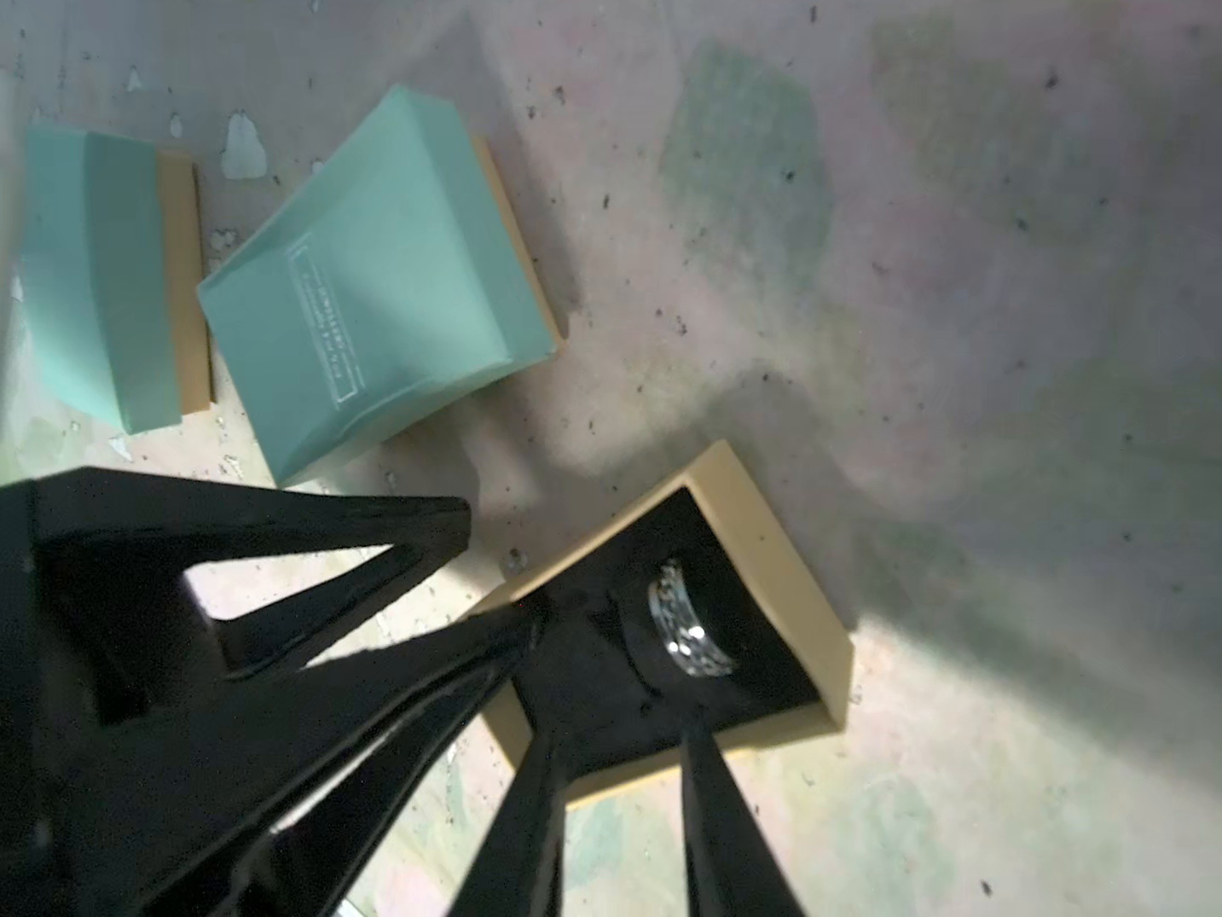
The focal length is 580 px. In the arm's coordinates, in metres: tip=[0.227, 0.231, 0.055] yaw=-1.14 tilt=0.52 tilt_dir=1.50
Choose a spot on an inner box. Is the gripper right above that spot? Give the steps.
Inner box: pixel (602, 684)
Where the gripper would land: (665, 666)
Offset right in the image ~ -0.015 m
Offset up in the image ~ -0.009 m
Image right, in the arm's axes = (cos(yaw), sin(yaw)) = (cos(-1.14), sin(-1.14)) = (0.418, -0.909)
Image up, in the arm's axes = (-sin(yaw), cos(yaw)) = (0.909, 0.418)
Move = offset right * image right + offset up * image up = -0.015 * (0.418, -0.909) + (-0.009) * (0.909, 0.418) = (-0.014, 0.010) m
Goal = tip + move = (0.227, 0.231) + (-0.014, 0.010) = (0.213, 0.241) m
Length of the move = sqrt((-0.014)**2 + 0.010**2) = 0.017 m
Lined up (within 0.02 m)? 0.017 < 0.02, so yes
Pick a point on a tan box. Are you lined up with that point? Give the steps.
Tan box: pixel (824, 663)
Where the gripper would land: (665, 666)
Offset right in the image ~ 0.029 m
Offset up in the image ~ 0.010 m
Image right, in the arm's axes = (cos(yaw), sin(yaw)) = (cos(-1.14), sin(-1.14)) = (0.418, -0.909)
Image up, in the arm's axes = (-sin(yaw), cos(yaw)) = (0.909, 0.418)
Move = offset right * image right + offset up * image up = 0.029 * (0.418, -0.909) + 0.010 * (0.909, 0.418) = (0.021, -0.022) m
Goal = tip + move = (0.227, 0.231) + (0.021, -0.022) = (0.248, 0.209) m
Length of the move = sqrt(0.021**2 + (-0.022)**2) = 0.030 m
Lined up (within 0.02 m)? 0.030 >= 0.02, so no
